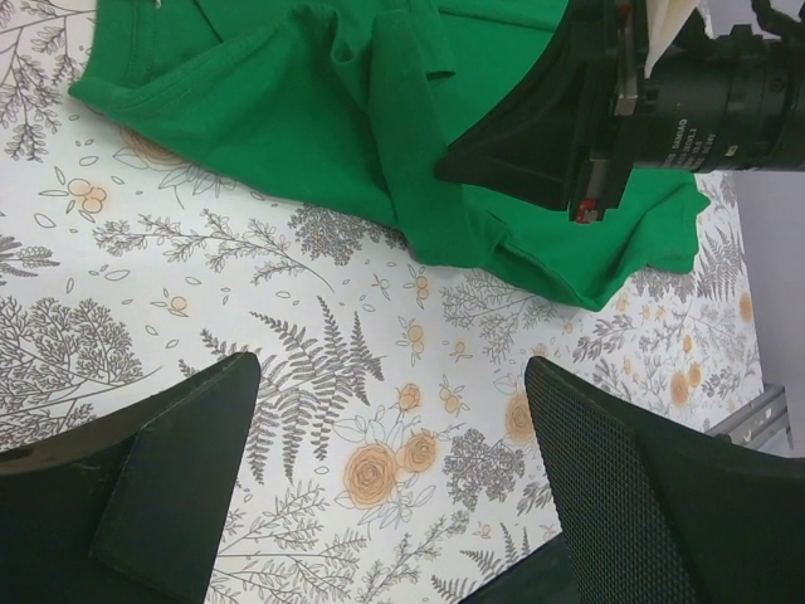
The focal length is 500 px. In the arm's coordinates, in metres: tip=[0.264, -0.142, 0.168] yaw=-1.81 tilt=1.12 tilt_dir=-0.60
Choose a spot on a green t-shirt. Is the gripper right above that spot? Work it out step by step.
Green t-shirt: pixel (328, 103)
Going straight down, the gripper lands at: (230, 367)
Offset right in the image ≈ 0.048 m
Offset up in the image ≈ 0.164 m
Image right, in the arm's axes = (cos(yaw), sin(yaw)) = (cos(-1.81), sin(-1.81)) = (-0.237, -0.972)
Image up, in the arm's axes = (-sin(yaw), cos(yaw)) = (0.972, -0.237)
Move = offset right × image right + offset up × image up = 0.048 × (-0.237, -0.972) + 0.164 × (0.972, -0.237) = (0.148, -0.086) m
Goal = tip + move = (0.264, -0.142) + (0.148, -0.086) = (0.412, -0.228) m
Length of the move = √(0.148² + (-0.086)²) = 0.171 m
Lined up (within 0.02 m)? 0.171 ≥ 0.02, so no
